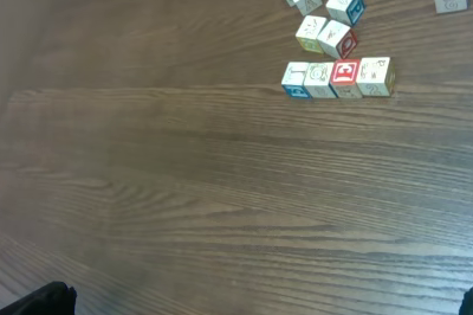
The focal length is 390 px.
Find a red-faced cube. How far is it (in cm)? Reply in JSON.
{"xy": [345, 65], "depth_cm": 41.1}
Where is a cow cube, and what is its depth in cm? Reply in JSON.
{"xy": [345, 5], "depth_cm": 44.4}
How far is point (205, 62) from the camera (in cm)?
57.6
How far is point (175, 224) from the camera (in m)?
0.484
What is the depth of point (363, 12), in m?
0.467
